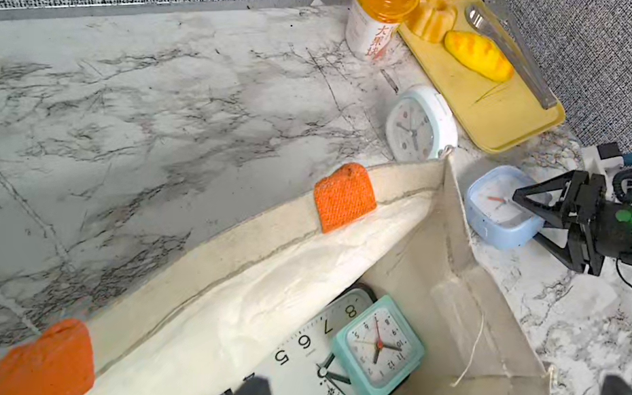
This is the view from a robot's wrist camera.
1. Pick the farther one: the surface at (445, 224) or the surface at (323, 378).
surface at (323, 378)
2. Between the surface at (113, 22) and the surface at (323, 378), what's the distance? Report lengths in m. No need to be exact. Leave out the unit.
0.43
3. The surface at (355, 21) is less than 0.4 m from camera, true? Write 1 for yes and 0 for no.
0
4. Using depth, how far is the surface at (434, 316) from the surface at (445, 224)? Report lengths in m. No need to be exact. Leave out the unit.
0.11
